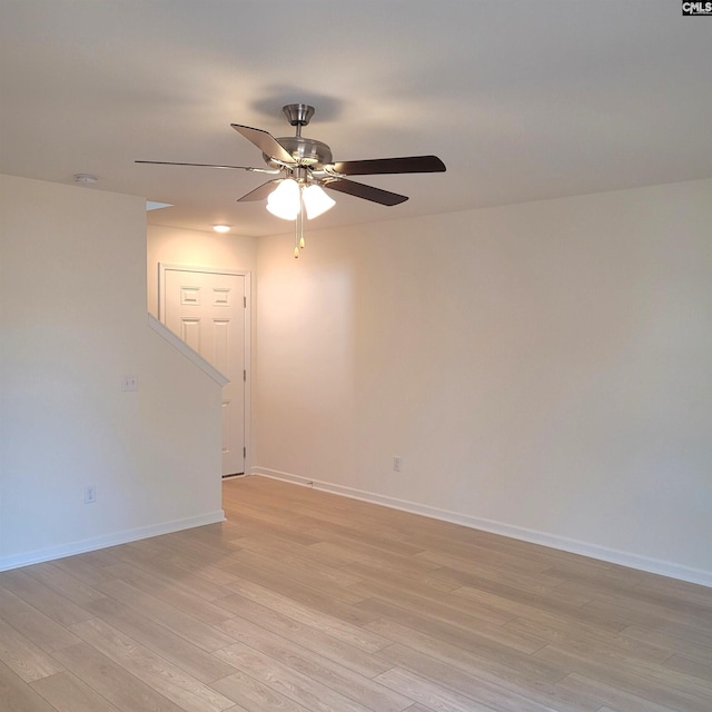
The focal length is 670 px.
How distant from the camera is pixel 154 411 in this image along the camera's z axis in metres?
4.73

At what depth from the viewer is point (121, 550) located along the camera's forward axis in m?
4.39

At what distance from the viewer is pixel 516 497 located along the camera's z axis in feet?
15.5

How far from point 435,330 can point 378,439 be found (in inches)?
42.4

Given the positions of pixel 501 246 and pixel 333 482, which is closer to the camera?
pixel 501 246

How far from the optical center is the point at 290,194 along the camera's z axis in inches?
109

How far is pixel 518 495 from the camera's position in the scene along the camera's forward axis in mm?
4715

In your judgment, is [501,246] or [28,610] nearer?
[28,610]

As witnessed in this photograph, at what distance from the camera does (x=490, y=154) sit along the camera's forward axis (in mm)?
3379

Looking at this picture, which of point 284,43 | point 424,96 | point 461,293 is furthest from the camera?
point 461,293

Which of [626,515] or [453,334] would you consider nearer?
[626,515]

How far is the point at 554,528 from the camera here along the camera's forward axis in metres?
4.53

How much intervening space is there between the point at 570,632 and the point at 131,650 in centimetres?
205

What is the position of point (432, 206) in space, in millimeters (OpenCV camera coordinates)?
(543, -1066, 4797)

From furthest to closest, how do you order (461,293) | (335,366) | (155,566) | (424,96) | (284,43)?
(335,366) → (461,293) → (155,566) → (424,96) → (284,43)

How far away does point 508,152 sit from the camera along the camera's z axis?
3357 millimetres

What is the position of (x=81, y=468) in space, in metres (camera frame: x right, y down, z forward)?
(-1.77, 0.73, 4.34)

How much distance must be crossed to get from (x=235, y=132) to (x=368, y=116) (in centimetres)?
65

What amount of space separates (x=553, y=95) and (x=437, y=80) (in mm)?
475

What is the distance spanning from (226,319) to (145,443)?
77.7 inches

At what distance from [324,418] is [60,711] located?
369 cm

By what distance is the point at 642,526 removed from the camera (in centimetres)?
412

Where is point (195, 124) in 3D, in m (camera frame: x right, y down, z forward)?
(-0.70, -1.01, 2.93)
